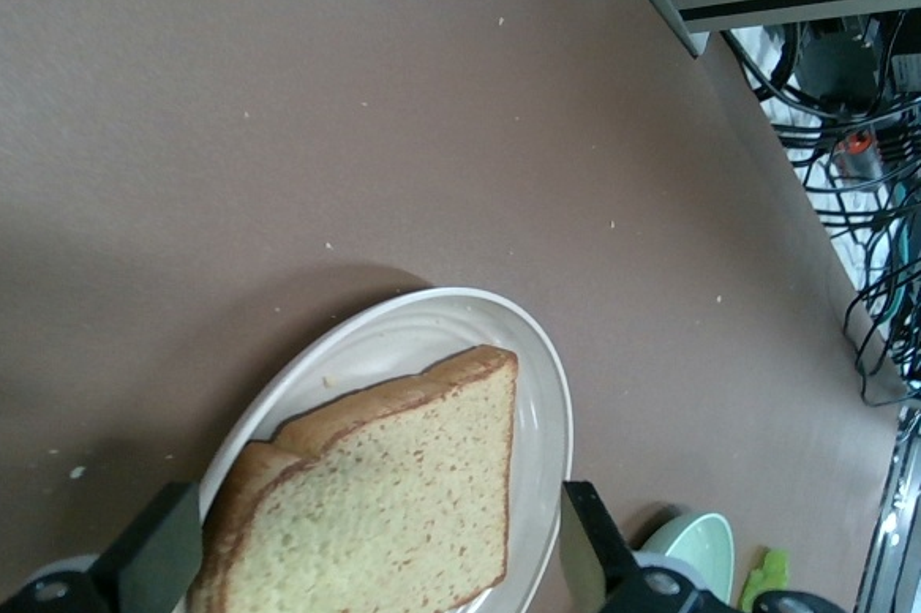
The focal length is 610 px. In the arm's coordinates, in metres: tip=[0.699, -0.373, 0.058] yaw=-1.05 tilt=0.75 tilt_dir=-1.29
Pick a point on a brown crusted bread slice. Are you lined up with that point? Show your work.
Brown crusted bread slice: pixel (360, 523)
Where the gripper would land if it went straight down: (286, 426)
Error right in the image ≈ 0.020 m
Error up in the image ≈ -0.043 m
Image right, in the arm's axes = (cos(yaw), sin(yaw)) = (cos(-1.05), sin(-1.05)) = (0.498, -0.867)
Image up, in the arm's axes = (-sin(yaw), cos(yaw)) = (0.867, 0.498)
Move = error right × image right + error up × image up = 0.020 × (0.498, -0.867) + (-0.043) × (0.867, 0.498) = (-0.027, -0.039) m
Goal = tip + move = (0.699, -0.373) + (-0.027, -0.039) = (0.672, -0.412) m
Length of the move = √((-0.027)² + (-0.039)²) = 0.047 m
Lined up (within 0.02 m)? 0.047 ≥ 0.02, so no
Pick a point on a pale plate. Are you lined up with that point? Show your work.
Pale plate: pixel (400, 335)
Where the gripper would land if it went straight down: (286, 426)
Error right in the image ≈ 0.052 m
Error up in the image ≈ 0.016 m
Image right, in the arm's axes = (cos(yaw), sin(yaw)) = (cos(-1.05), sin(-1.05)) = (0.498, -0.867)
Image up, in the arm's axes = (-sin(yaw), cos(yaw)) = (0.867, 0.498)
Move = error right × image right + error up × image up = 0.052 × (0.498, -0.867) + 0.016 × (0.867, 0.498) = (0.040, -0.037) m
Goal = tip + move = (0.699, -0.373) + (0.040, -0.037) = (0.739, -0.410) m
Length of the move = √(0.040² + (-0.037)²) = 0.054 m
Lined up (within 0.02 m)? 0.054 ≥ 0.02, so no
